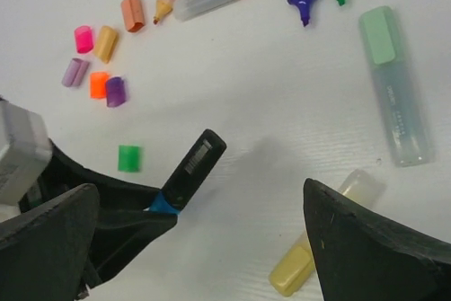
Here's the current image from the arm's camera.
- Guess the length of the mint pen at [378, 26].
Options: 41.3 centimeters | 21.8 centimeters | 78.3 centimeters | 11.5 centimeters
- 11.5 centimeters
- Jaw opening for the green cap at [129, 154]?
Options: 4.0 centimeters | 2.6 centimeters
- 2.6 centimeters
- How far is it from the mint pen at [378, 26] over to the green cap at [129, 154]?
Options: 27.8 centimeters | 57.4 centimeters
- 27.8 centimeters
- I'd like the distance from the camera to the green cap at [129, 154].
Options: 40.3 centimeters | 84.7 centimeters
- 40.3 centimeters
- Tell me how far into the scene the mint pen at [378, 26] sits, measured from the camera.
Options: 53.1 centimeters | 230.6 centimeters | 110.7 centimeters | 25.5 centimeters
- 25.5 centimeters
